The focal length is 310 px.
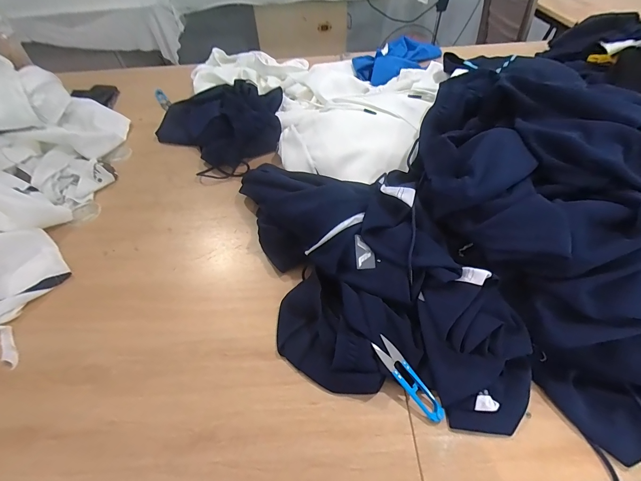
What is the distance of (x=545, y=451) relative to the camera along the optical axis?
37.1 centimetres

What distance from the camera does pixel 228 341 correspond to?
47.5 cm

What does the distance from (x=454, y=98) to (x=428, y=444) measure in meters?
0.517

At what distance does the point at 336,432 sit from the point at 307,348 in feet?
0.357

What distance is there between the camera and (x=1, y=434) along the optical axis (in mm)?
414

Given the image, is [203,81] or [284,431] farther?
[203,81]

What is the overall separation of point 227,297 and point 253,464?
0.239 metres

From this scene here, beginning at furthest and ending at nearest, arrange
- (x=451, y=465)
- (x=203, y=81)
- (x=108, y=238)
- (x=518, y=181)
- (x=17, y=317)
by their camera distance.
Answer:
(x=203, y=81) → (x=108, y=238) → (x=17, y=317) → (x=518, y=181) → (x=451, y=465)

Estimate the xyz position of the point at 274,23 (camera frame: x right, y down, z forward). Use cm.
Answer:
(-25.3, -120.0, 173.0)

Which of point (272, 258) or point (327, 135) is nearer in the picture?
point (272, 258)

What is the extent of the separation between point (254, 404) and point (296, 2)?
1958mm

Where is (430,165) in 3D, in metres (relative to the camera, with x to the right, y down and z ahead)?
(0.167, -0.114, 0.477)

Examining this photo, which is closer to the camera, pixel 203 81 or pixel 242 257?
pixel 242 257

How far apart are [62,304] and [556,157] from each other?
80.9 centimetres

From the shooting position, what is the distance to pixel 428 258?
1.410ft

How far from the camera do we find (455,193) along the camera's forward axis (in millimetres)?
427

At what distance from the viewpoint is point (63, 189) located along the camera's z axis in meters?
0.690

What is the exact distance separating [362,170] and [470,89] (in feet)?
0.718

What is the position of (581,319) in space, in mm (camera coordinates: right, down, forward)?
(316, 95, 377)

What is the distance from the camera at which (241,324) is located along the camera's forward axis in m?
0.492

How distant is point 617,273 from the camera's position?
0.355 meters

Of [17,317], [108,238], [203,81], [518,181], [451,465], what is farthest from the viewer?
[203,81]

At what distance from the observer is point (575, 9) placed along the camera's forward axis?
4.153ft
